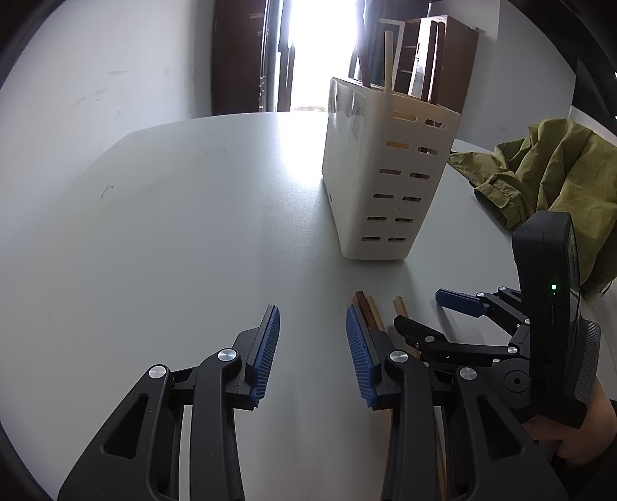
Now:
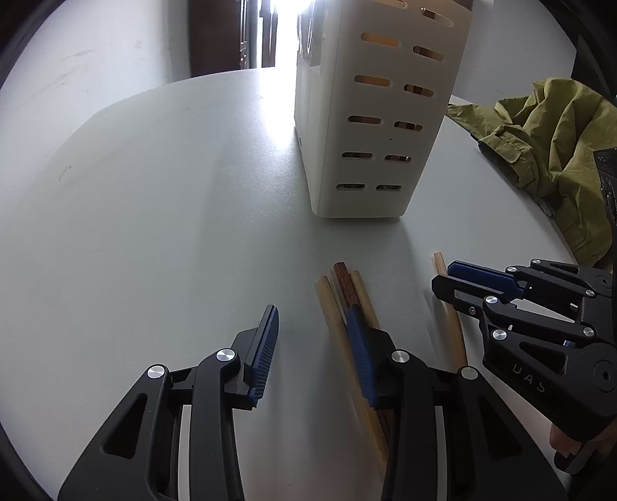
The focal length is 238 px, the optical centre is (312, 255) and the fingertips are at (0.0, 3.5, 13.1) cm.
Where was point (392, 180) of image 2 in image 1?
[399, 234]
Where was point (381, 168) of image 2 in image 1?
[392, 227]
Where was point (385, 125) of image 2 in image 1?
[396, 199]
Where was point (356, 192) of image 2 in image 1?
[374, 242]
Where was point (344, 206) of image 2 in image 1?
[366, 251]
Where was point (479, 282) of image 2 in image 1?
[459, 304]
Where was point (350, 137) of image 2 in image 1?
[373, 207]
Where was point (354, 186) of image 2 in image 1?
[373, 238]
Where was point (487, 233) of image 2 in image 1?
[473, 270]
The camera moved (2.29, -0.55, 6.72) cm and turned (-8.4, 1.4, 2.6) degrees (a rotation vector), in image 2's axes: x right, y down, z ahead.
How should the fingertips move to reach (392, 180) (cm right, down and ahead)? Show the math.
In image 1: (399, 234)
Lens distortion: too large to triangulate
Depth ≈ 14.5 cm
Right of the camera ≈ 5.3 cm
Down from the camera ≈ -4.9 cm
Offset = (right, down, depth) − fingertips = (5.3, -4.9, 14.5) − (0.0, 3.5, 13.1) = (5.3, -8.4, 1.4) cm
Between the fingers? no
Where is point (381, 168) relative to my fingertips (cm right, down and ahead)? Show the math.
In image 1: (392, 227)
Lens distortion: too large to triangulate
Depth ≈ 13.6 cm
Right of the camera ≈ 4.3 cm
Down from the camera ≈ -5.4 cm
Offset = (right, down, depth) − fingertips = (4.3, -5.4, 13.6) − (0.0, 3.5, 13.1) = (4.3, -8.9, 0.5) cm
Between the fingers? no
